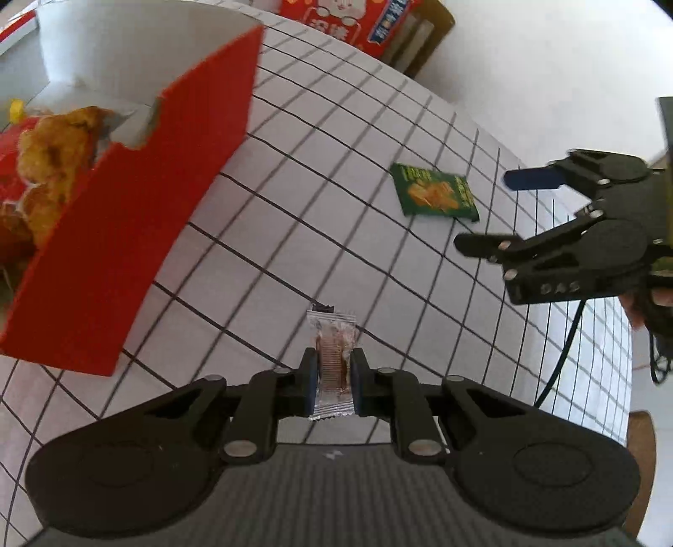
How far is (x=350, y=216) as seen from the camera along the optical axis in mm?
235

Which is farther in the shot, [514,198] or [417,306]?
[514,198]

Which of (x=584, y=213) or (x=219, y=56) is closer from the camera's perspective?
(x=219, y=56)

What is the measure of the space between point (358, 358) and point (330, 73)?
31.3cm

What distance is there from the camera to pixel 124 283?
0.443 feet

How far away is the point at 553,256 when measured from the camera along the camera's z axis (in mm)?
128

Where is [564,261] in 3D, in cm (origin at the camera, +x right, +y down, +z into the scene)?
(11.4, -1.0, 12.6)

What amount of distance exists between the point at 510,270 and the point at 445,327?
9.3 centimetres

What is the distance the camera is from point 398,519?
0.040 meters

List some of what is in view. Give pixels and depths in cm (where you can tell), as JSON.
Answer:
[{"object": "small clear snack packet", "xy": [332, 366]}, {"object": "red box", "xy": [139, 202], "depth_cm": 12.1}, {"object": "green snack packet", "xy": [435, 194], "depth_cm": 25.7}]

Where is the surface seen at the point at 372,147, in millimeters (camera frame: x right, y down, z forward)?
(35, -122, 269)

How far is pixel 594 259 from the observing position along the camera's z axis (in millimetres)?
109

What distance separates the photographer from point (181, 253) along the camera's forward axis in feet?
0.609

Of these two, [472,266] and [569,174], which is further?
[472,266]

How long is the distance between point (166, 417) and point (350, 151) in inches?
9.76

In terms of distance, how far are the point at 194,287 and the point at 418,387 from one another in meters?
0.148

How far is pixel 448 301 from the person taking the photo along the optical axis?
0.238m

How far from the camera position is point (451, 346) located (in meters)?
0.225
